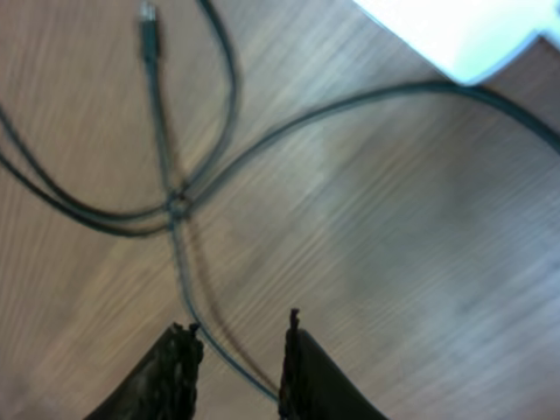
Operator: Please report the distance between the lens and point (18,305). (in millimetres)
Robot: 315
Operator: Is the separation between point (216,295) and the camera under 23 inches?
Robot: Yes.
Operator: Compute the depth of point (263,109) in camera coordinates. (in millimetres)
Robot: 192
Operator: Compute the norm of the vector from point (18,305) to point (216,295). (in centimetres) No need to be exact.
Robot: 21
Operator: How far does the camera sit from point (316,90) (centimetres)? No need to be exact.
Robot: 18
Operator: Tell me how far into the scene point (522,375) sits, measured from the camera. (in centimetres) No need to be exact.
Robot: 21
